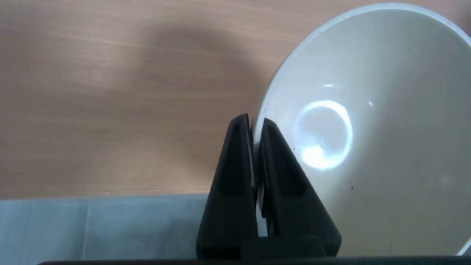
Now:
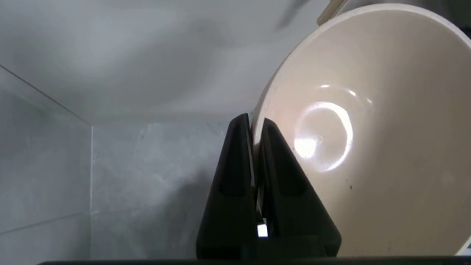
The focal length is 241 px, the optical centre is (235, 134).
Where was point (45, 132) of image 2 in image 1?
[54, 222]
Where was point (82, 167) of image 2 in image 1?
[75, 235]
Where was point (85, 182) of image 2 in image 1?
[77, 246]
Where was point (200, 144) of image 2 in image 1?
[175, 212]
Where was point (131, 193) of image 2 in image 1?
[114, 254]
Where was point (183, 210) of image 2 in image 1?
out of view
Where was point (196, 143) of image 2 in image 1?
[171, 212]
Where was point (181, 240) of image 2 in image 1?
out of view
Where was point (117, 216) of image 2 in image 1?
out of view
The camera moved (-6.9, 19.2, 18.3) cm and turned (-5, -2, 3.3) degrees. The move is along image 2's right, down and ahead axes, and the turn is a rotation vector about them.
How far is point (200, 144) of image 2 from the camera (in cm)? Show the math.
In image 1: (175, 212)
Lens distortion: small
Corrected for the turn = (175, 212) rotated by (5, 2, -3.3) degrees = (189, 192)
Shift in y = 192 − 144 = 48 px
Pixels from centre = 192 − 134 = 58 px
Depth = (focal length × move down − pixels from centre × move ahead) / shift = (241 × 19.2 − 58 × 18.3) / 48 = (4627.2 − 1061.4) / 48 = 3565.8 / 48 = 74.3 cm
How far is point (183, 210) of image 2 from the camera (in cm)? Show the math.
In image 1: out of view, so can't triangulate
Depth by eye ≈ 70.4 cm
